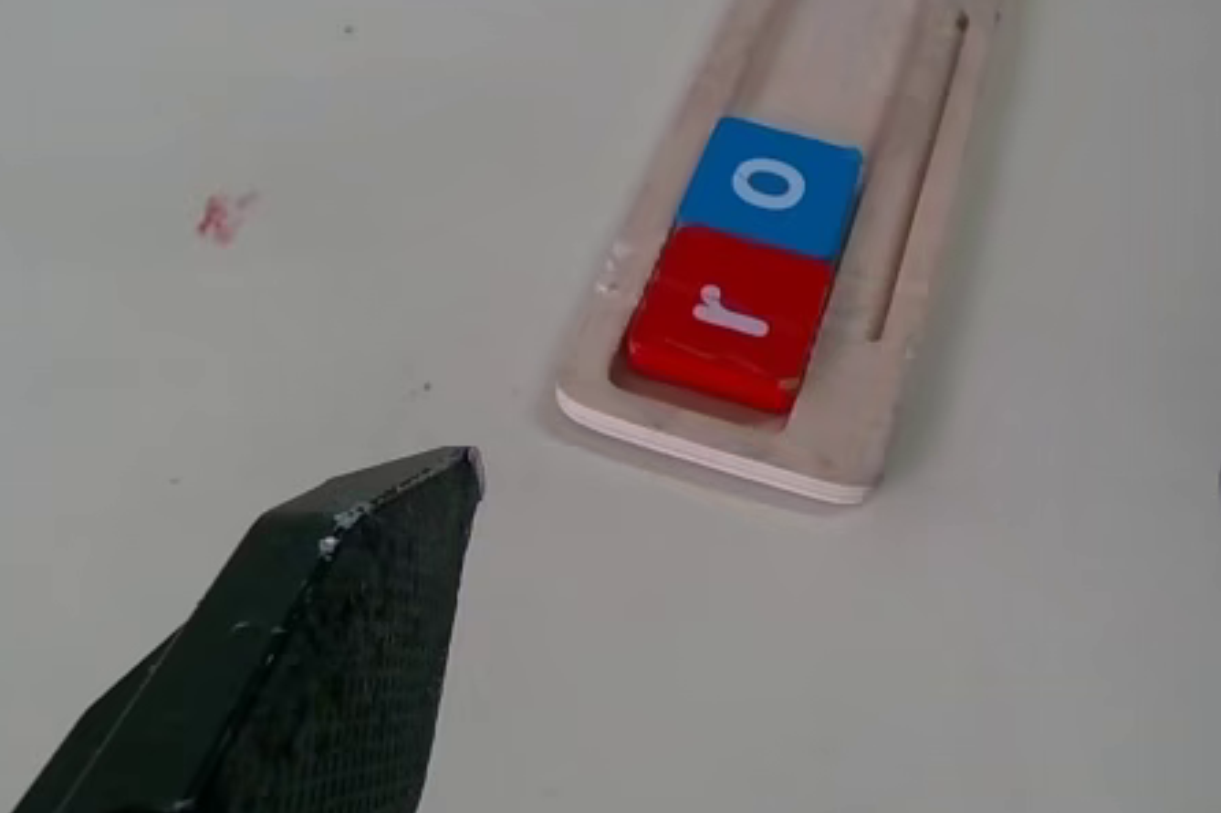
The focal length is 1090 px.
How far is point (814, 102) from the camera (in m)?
0.230
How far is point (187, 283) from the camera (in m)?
0.187
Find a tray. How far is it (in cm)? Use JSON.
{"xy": [932, 50], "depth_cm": 24.4}
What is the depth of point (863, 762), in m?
0.159
